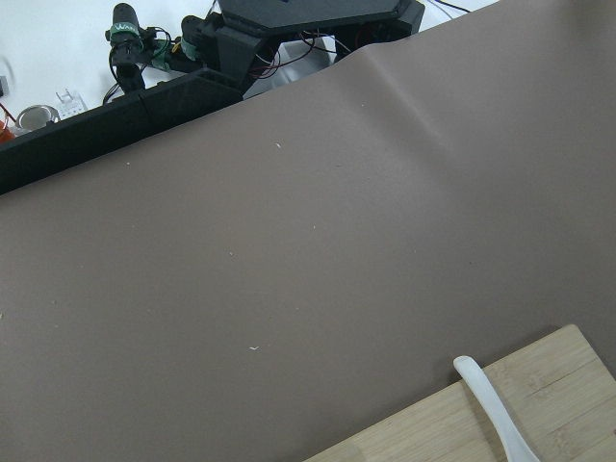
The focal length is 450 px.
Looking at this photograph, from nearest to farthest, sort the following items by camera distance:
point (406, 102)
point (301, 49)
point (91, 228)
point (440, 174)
point (91, 228) < point (440, 174) < point (406, 102) < point (301, 49)

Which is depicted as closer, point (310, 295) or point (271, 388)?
point (271, 388)

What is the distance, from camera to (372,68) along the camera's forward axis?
539 mm

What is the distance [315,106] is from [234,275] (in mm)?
222

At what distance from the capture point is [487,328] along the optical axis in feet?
1.33

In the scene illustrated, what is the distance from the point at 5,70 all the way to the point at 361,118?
0.55 m

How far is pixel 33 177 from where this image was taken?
468mm

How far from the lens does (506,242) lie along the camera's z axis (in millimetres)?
444

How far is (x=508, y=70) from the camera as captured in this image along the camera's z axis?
542mm

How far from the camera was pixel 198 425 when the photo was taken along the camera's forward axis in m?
0.37

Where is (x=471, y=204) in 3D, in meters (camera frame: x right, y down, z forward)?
(0.168, -0.030, 0.462)

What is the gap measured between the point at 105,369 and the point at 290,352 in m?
0.16

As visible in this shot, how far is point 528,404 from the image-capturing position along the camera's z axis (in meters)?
0.36

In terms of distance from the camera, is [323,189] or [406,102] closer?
[323,189]

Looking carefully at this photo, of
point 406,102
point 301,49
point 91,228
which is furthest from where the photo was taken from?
point 301,49

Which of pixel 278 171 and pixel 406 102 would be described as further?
pixel 406 102

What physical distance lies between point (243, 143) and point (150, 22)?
37.0 cm

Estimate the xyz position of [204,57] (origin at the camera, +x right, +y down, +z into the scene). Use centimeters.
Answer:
(-13.9, -23.6, 59.9)

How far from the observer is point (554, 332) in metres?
0.39

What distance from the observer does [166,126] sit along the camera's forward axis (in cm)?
50.2

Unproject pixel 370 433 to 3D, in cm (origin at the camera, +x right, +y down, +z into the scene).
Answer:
(4.9, 15.8, 35.3)

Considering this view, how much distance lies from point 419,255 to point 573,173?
0.20 m

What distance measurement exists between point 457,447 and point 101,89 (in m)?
0.64
